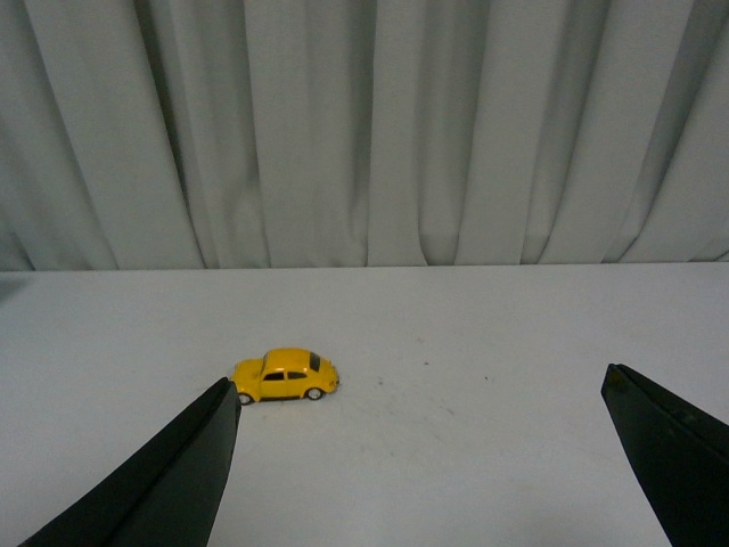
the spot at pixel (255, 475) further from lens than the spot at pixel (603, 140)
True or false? False.
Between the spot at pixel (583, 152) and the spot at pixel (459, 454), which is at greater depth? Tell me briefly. The spot at pixel (583, 152).
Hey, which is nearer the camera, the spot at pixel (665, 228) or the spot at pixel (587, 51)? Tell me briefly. The spot at pixel (587, 51) is in front.
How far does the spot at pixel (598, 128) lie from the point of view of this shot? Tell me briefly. Its depth is about 53.8 cm.
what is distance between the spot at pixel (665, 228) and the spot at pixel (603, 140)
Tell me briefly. I get 17.4 cm.
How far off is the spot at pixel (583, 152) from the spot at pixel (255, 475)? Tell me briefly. 51.5 cm or so.
